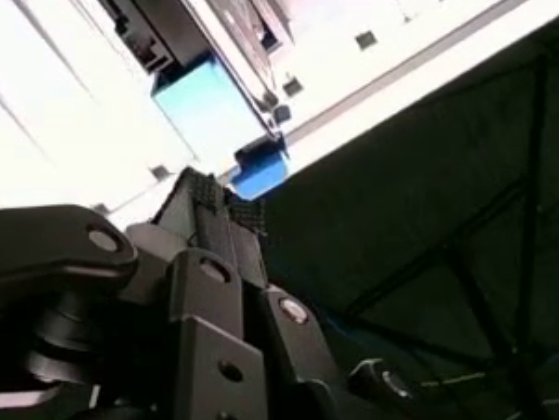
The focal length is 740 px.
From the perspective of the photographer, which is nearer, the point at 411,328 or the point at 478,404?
the point at 411,328

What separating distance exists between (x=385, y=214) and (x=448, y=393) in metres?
0.451

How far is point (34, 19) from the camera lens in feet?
1.121

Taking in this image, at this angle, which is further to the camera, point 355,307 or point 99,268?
point 355,307

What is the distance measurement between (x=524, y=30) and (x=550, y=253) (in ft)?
3.705

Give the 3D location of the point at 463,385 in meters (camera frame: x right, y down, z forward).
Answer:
(0.373, 0.362, 1.557)

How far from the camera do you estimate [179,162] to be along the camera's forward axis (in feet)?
1.260

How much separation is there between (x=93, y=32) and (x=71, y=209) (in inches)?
10.08

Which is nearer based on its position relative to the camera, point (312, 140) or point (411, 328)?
point (312, 140)

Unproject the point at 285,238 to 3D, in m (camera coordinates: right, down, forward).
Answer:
(0.007, 0.054, 1.373)

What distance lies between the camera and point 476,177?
1342mm

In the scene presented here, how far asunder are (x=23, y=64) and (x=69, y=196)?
0.244 ft

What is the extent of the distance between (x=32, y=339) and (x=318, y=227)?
1266 millimetres

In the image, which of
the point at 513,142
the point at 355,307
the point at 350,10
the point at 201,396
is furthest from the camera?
the point at 355,307

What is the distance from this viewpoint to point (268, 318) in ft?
0.404

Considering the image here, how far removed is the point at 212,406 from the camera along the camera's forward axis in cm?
8.4

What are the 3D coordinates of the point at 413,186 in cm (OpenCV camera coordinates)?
(22.7, -3.8, 133.9)

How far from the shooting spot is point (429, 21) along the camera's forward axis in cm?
36.3

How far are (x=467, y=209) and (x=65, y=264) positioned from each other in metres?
1.317

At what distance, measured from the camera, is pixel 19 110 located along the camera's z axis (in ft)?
1.187

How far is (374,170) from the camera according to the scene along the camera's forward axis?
132.1cm

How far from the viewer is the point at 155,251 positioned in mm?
131

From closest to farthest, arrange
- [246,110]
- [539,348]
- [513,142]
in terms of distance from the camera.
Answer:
1. [246,110]
2. [513,142]
3. [539,348]
